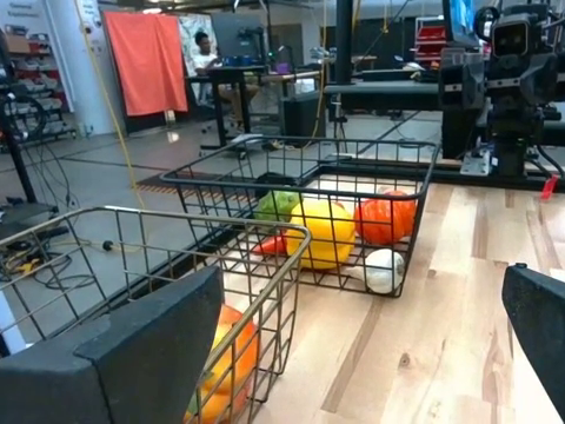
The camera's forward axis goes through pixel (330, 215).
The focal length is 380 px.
Estimate where the garlic is relative to the camera in 3D, returning x, y, z in centimeters with axes x right, y forward, z up.
=> [5.4, 39.6, -6.2]
